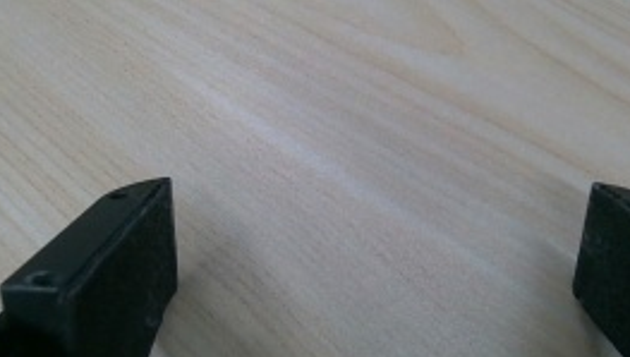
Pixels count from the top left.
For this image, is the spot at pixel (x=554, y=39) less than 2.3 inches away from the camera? no
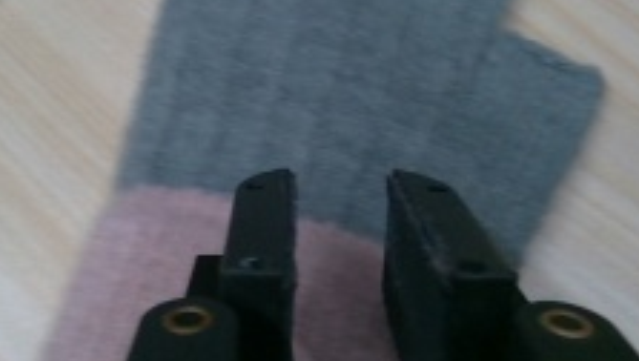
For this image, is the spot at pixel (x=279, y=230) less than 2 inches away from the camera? no
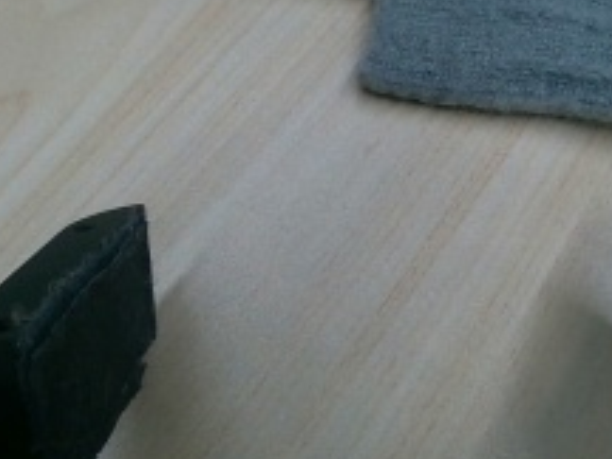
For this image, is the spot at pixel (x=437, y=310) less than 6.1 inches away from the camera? yes
